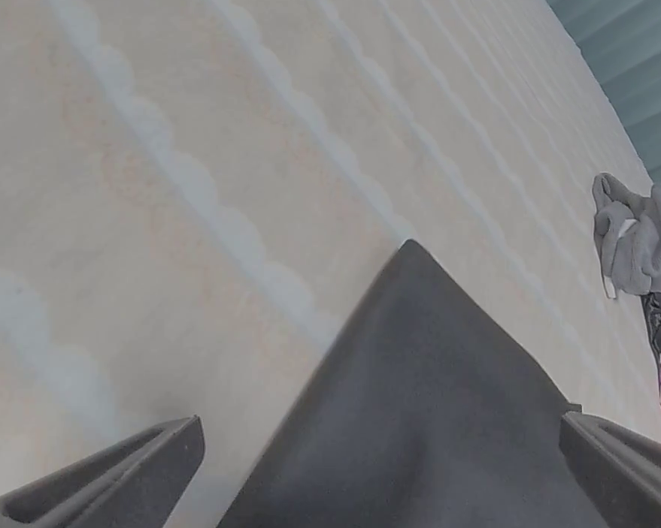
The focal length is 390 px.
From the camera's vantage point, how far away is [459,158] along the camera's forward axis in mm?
264

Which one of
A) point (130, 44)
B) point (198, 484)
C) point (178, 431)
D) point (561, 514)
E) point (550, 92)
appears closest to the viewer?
point (178, 431)

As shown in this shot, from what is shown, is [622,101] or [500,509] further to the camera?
[622,101]

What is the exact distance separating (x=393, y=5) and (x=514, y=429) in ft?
1.063

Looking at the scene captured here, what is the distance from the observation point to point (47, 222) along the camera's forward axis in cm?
11.3

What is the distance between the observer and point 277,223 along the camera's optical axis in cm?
16.5

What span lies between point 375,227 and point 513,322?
12.5 cm

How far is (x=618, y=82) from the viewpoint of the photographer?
1118 millimetres

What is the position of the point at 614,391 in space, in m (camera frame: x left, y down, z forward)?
(-0.277, 0.133, 0.318)

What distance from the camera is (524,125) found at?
366 millimetres

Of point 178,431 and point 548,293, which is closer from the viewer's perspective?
point 178,431

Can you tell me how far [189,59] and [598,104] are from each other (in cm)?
97.1

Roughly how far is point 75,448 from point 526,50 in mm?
653

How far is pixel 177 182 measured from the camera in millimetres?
144

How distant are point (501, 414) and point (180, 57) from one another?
0.773 ft

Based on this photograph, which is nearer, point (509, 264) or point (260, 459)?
point (260, 459)

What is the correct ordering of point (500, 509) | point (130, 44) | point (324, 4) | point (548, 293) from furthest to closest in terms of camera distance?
point (548, 293)
point (324, 4)
point (500, 509)
point (130, 44)

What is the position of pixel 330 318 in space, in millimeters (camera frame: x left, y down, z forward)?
(0, 23, 166)

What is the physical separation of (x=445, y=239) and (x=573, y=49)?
100.0 cm

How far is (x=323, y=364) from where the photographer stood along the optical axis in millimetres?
153

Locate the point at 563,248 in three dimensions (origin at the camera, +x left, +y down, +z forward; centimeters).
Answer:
(-22.1, -1.3, 33.0)

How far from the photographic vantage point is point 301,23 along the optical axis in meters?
0.209

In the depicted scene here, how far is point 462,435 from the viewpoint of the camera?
0.168m
